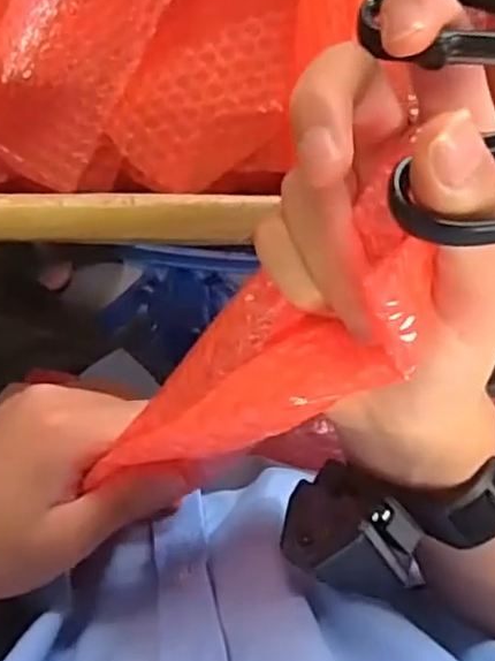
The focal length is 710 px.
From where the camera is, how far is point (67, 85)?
38.3cm

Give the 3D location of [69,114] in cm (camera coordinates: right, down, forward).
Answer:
(-9.9, -12.1, 38.3)

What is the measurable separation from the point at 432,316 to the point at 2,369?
367 millimetres

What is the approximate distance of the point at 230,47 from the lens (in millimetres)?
363

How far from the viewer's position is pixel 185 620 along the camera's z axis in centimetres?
30.3

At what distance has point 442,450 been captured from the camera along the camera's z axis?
254 millimetres

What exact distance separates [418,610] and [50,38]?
0.354 m

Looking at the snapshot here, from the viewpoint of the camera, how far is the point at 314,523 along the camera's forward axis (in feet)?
0.909

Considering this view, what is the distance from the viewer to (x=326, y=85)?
0.191 metres

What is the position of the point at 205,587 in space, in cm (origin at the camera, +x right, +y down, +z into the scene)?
(-1.9, 10.8, 31.1)

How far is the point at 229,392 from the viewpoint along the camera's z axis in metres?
0.243

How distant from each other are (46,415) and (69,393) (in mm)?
15

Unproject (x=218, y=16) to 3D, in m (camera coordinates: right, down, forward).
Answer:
(-0.016, -0.167, 0.366)

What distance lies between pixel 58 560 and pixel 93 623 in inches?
1.81

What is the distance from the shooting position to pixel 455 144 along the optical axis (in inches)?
6.49

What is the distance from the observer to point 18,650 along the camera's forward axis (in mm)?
312
